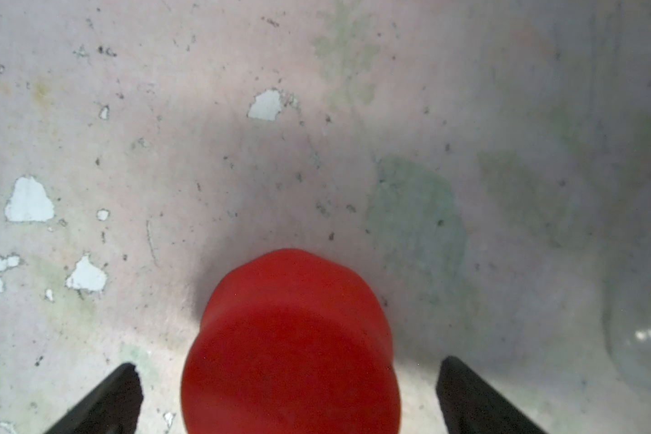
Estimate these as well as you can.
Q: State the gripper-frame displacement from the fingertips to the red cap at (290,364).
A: Right by 0.2 cm, up by 1.8 cm, back by 1.1 cm
